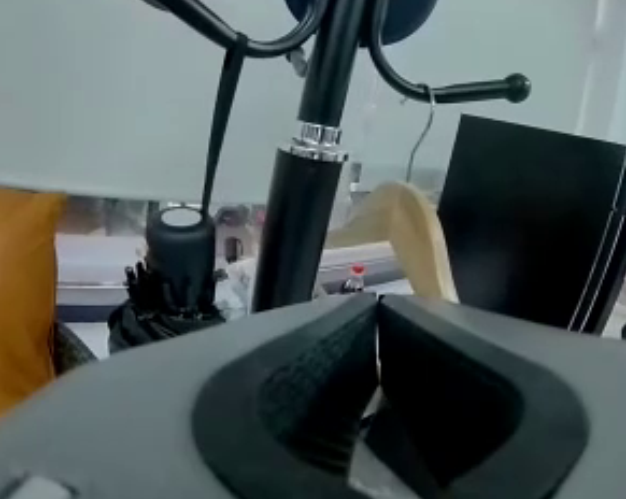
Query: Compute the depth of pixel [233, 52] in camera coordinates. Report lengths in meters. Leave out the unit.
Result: 0.155
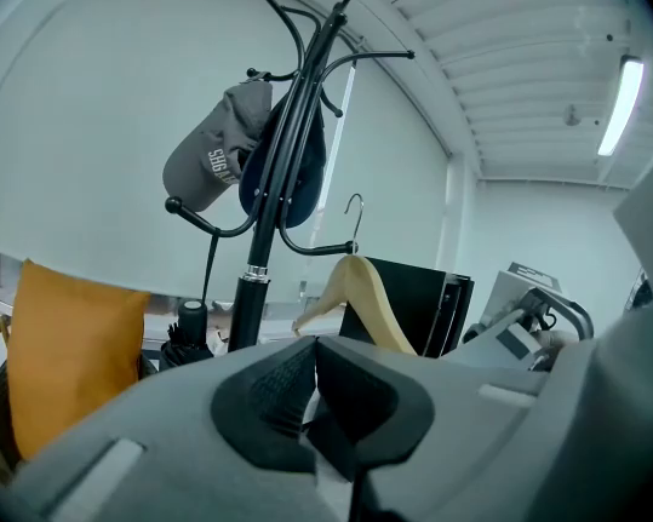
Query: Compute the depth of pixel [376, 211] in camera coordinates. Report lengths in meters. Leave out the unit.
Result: 1.160
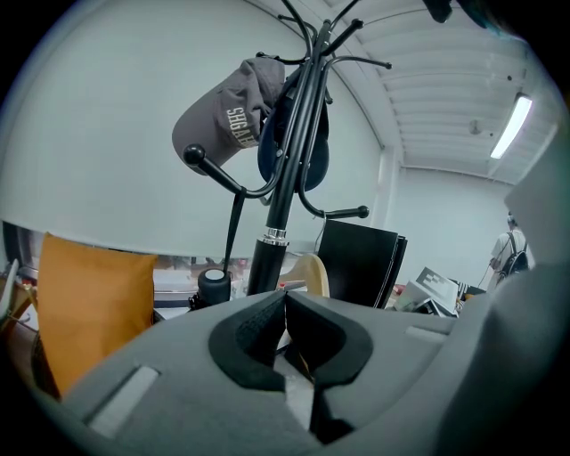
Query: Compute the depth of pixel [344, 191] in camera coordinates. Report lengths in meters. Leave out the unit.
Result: 1.233
